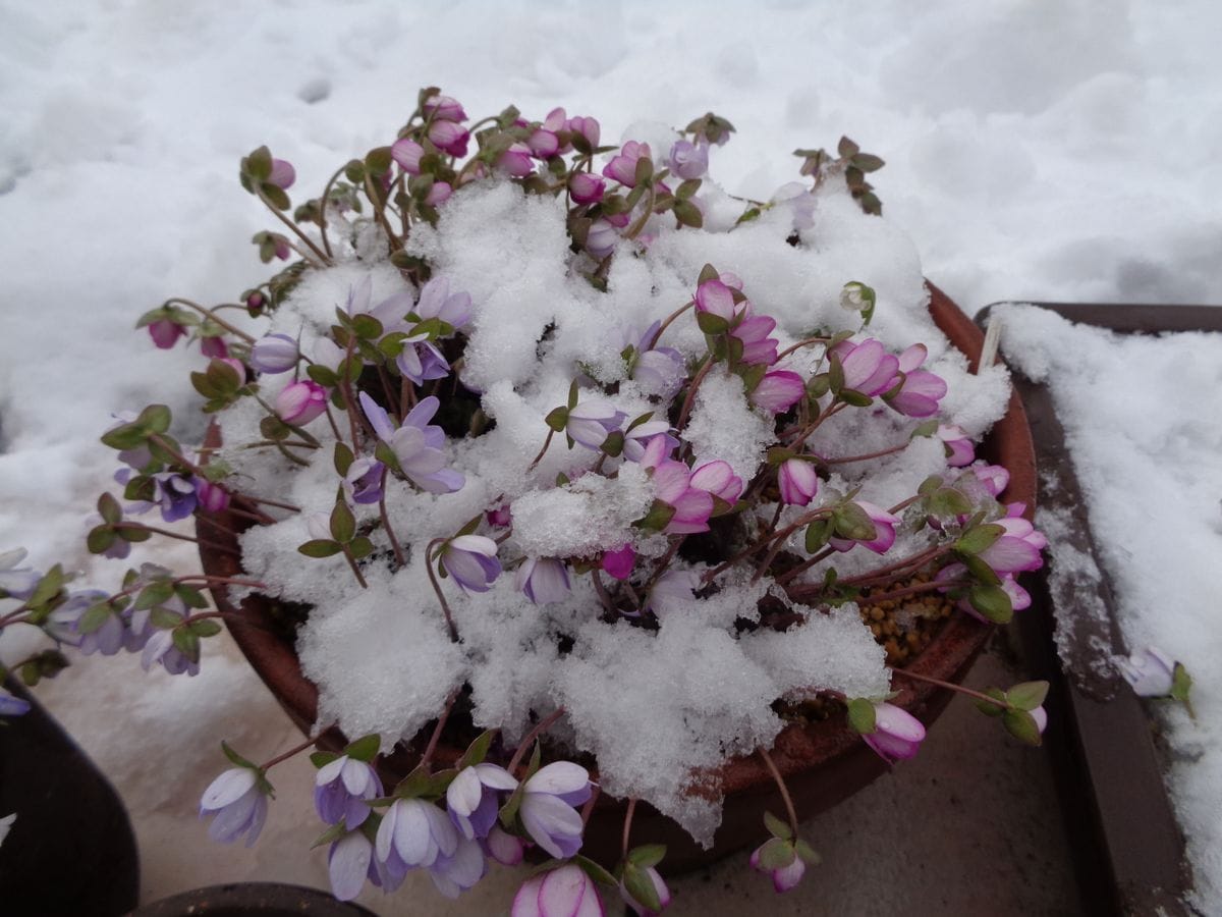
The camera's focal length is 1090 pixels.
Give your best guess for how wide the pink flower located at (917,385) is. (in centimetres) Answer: 1.8 cm wide.
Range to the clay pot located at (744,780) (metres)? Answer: 0.255 m from the camera.
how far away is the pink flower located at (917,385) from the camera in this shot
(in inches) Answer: I'd estimate 10.7 in.
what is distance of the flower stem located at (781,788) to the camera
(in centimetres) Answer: About 24.8 cm from the camera.
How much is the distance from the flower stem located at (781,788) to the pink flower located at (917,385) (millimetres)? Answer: My estimate is 103 mm.
